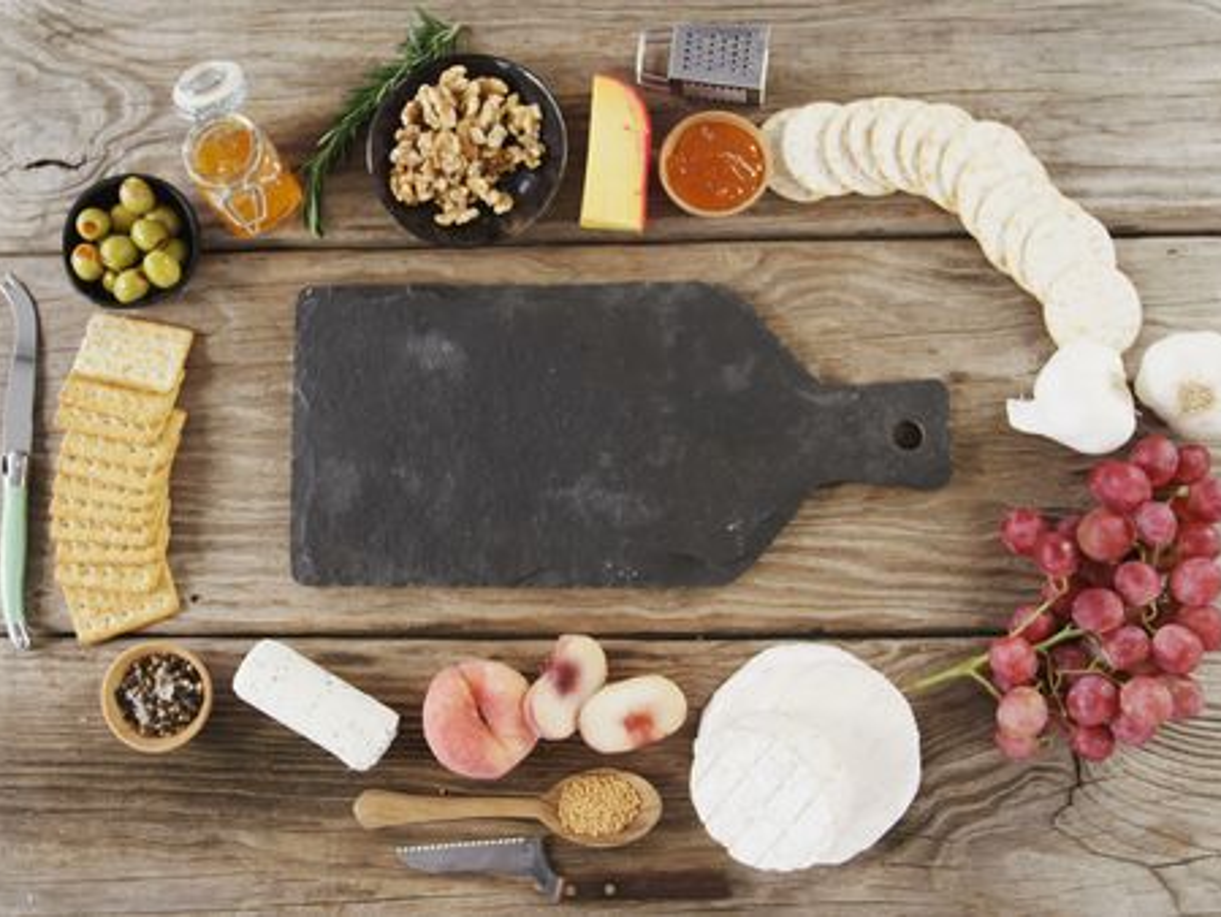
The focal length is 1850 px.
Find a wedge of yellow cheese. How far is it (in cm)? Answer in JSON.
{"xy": [617, 158], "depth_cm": 104.7}
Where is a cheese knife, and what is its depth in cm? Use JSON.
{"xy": [17, 459], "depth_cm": 106.7}
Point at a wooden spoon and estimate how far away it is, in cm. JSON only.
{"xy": [508, 809], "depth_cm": 103.7}
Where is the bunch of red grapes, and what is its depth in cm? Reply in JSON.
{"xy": [1116, 606], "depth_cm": 97.4}
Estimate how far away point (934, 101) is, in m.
1.080
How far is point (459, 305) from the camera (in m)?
1.071
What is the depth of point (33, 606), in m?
1.073
